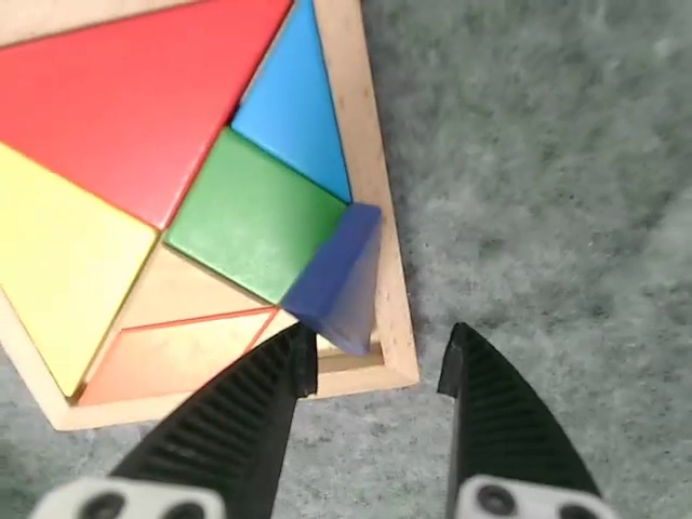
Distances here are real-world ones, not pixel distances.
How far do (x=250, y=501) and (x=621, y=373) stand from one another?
0.427ft

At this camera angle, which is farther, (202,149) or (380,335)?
(380,335)

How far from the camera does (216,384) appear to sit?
0.330ft

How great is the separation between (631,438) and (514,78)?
5.16 inches

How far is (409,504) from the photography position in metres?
0.192

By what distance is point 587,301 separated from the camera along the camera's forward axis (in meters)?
0.147

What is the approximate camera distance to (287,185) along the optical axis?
0.129 m

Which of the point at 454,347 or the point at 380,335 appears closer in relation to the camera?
the point at 454,347

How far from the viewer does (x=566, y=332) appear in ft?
0.500

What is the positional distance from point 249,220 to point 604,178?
95 millimetres

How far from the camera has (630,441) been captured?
0.170 m

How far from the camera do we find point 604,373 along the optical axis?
0.519ft

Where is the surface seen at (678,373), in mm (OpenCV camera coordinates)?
(108, 38, 156)

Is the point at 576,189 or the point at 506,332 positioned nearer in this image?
the point at 576,189

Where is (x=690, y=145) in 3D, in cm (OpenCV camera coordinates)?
(8.9, -2.8, 12.4)

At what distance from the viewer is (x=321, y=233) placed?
13.4cm

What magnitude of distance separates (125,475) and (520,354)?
12.1 centimetres

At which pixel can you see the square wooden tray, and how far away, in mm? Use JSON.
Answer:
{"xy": [396, 292], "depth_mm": 144}
